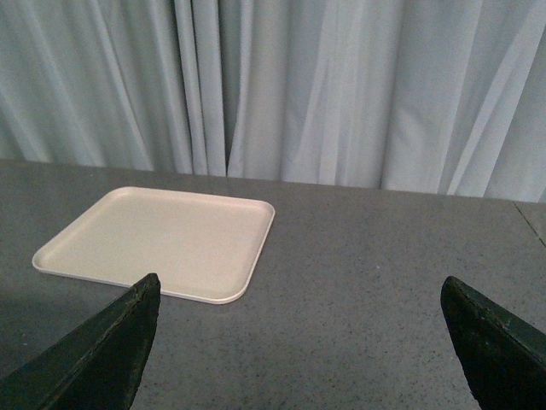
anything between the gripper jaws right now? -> no, nothing held
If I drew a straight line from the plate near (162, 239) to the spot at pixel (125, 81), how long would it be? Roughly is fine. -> Straight line: 31 cm.
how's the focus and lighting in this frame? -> The scene is mostly sharp and evenly lit, with the gripper fingers very dark.
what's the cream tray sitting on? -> The cream tray is on a dark grey tabletop.
